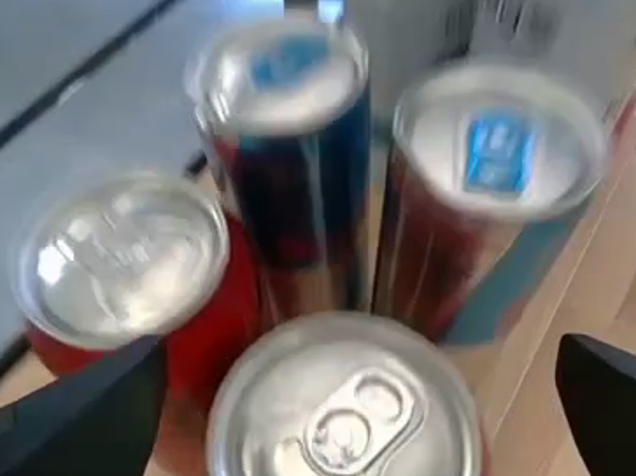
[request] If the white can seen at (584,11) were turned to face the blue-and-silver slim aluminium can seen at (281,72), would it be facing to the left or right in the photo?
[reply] Left.
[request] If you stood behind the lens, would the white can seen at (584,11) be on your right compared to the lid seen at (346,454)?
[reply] Yes.
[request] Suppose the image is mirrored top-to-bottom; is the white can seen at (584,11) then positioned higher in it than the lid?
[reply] No.
